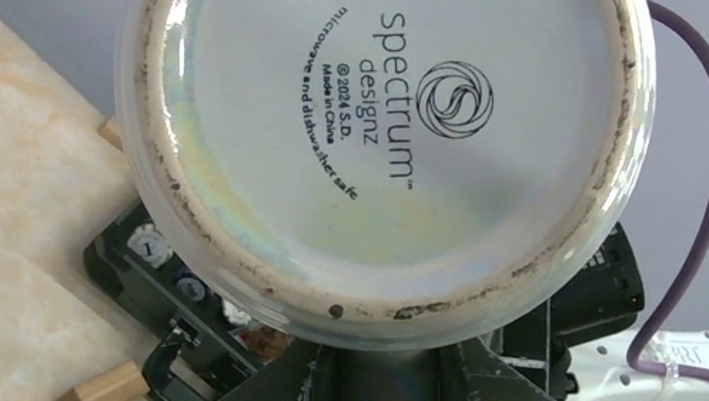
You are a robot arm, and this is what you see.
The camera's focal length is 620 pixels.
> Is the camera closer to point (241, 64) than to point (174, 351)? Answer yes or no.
yes
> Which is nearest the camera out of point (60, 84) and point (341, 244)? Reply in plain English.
Of point (60, 84) and point (341, 244), the lower depth value goes to point (341, 244).
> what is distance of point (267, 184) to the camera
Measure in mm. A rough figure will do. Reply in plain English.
The range from the camera to point (267, 184) is 102mm.
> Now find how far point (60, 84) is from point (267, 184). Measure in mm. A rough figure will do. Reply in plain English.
A straight line from point (267, 184) to point (60, 84) would be 663mm long.
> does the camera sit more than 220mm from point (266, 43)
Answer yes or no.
no
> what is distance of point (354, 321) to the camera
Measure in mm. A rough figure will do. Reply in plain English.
Point (354, 321) sits 95mm from the camera.
